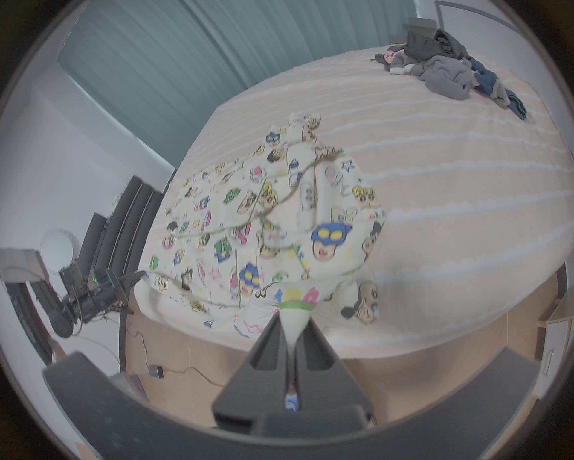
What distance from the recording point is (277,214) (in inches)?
9.99

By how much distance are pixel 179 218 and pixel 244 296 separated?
355 millimetres

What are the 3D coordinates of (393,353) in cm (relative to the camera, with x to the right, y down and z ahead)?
(13.6, 15.6, 13.9)

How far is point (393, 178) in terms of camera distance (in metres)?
0.205

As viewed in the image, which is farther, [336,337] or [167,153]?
[167,153]

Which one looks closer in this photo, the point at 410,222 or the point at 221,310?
the point at 410,222

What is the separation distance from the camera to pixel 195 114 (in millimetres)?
1322

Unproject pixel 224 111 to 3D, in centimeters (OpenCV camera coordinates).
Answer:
(-40.4, -77.4, 82.0)

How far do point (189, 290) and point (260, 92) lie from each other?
0.967 metres

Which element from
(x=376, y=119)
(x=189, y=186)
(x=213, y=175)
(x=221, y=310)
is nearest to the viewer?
(x=221, y=310)

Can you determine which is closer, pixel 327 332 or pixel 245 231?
pixel 327 332

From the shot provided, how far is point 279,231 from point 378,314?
0.174 m

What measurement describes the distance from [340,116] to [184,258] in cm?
51.0

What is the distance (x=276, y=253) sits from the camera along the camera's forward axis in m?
0.225

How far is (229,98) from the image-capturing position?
3.976 feet

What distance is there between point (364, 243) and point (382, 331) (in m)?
0.109

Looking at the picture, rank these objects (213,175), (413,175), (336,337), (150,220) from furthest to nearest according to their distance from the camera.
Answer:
(150,220) → (213,175) → (413,175) → (336,337)

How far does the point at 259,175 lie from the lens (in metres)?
0.322

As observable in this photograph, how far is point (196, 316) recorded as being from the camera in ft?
0.850

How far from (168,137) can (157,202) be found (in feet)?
2.855

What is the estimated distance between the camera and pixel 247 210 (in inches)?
11.56

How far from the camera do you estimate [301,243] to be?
0.684ft

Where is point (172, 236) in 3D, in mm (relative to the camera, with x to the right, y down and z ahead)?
(-325, 18, 379)
